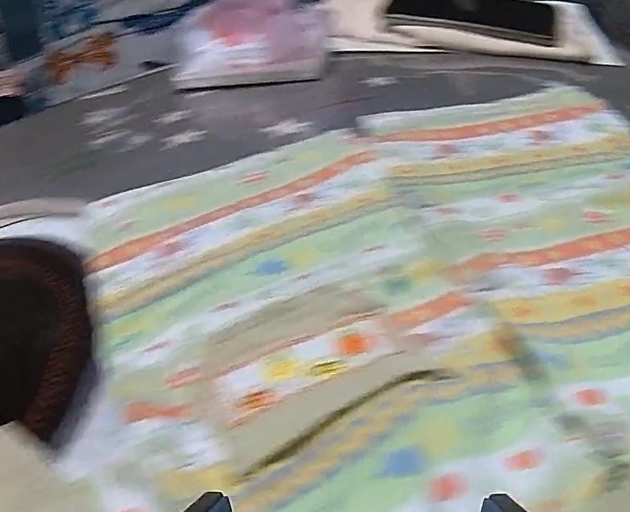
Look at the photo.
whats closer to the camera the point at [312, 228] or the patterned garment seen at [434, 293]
The patterned garment seen at [434, 293] is in front.

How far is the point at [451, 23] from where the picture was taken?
About 508 mm.

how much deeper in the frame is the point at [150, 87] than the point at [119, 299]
by 238 mm

